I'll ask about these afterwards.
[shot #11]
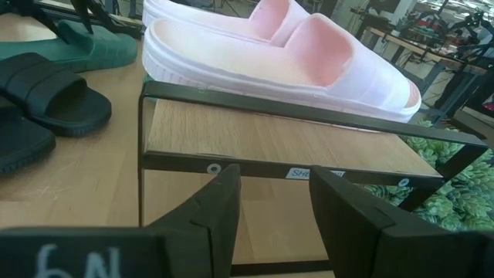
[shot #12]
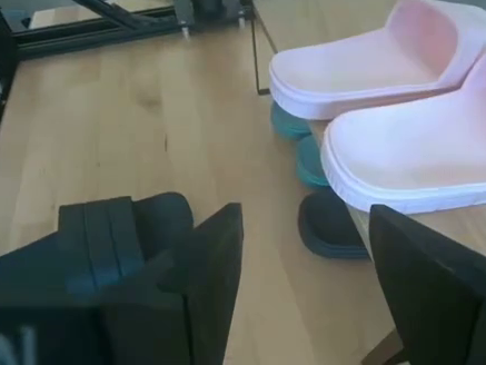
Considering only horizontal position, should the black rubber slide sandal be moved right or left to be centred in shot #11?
right
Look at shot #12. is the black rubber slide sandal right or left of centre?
right
